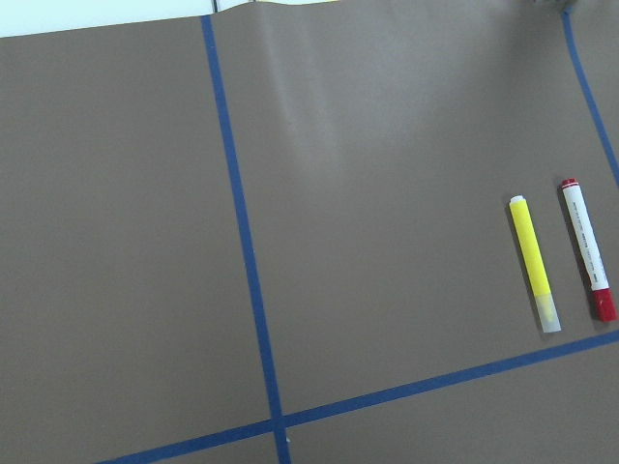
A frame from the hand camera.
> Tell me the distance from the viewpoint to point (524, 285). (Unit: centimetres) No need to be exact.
Roughly 42 cm.
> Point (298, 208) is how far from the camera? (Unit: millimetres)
It's about 409 mm away.
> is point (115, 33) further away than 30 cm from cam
Yes
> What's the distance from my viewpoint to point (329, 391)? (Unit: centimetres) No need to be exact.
The depth is 37 cm.
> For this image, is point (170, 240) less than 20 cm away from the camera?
No
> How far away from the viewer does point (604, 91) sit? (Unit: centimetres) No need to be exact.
Maybe 48 cm.
